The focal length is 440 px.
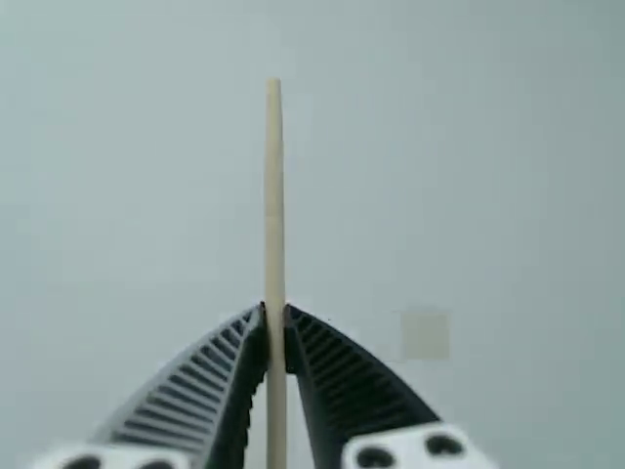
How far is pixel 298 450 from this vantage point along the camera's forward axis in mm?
444

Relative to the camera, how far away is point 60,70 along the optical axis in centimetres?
48.8

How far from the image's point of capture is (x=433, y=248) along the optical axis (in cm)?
51.4

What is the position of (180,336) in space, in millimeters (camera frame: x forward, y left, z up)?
(452, 134, -102)

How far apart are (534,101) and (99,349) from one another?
0.58 metres

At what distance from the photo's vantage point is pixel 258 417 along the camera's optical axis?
444mm

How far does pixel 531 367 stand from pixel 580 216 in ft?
0.64

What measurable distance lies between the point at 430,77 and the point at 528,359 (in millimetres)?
353

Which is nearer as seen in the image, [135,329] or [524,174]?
[135,329]

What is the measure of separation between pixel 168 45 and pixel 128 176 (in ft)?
0.53

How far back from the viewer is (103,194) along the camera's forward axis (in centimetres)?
46.9

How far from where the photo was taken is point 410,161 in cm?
52.6

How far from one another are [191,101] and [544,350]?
495mm

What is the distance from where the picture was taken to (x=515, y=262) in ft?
1.72

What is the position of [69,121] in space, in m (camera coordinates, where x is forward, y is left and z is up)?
(0.478, 0.260, 0.124)

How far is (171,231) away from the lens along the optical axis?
47.2 centimetres

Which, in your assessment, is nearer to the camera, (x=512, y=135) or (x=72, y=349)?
(x=72, y=349)

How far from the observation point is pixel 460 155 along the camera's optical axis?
0.54 metres

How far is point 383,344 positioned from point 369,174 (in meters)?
0.19

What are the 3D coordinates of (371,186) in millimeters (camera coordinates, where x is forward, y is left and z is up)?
(516, -71, 59)

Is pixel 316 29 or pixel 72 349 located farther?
pixel 316 29
